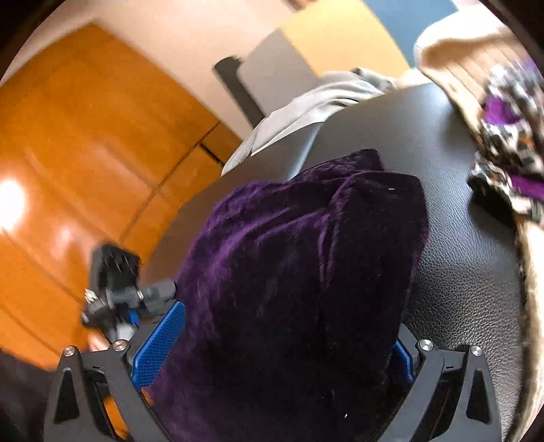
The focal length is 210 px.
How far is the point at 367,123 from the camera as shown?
0.822 ft

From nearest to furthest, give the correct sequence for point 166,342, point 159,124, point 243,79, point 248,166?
point 166,342
point 248,166
point 243,79
point 159,124

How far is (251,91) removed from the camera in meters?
0.92

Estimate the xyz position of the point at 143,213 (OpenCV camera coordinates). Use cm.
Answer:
(-72.8, -14.6, 102.6)

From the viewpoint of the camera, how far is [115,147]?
91.4cm

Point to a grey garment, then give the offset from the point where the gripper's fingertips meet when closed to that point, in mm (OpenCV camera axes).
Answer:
[306,105], offset (127, -527, 525)

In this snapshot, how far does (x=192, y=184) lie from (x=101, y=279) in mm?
1157

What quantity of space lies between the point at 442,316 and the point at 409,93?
0.34 meters

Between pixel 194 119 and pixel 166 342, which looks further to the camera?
pixel 194 119

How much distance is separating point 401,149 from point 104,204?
1272mm

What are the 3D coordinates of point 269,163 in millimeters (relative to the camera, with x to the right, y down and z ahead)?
(-6, -159, 421)

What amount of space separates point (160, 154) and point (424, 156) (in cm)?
135.8

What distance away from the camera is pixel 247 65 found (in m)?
0.80

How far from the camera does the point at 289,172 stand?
12.59 inches

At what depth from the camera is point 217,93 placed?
4.008 ft

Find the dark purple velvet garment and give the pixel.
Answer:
[306,272]

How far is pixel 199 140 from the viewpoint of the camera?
1292 mm

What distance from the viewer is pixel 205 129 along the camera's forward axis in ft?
4.37

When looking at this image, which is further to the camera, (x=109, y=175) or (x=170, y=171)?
(x=170, y=171)
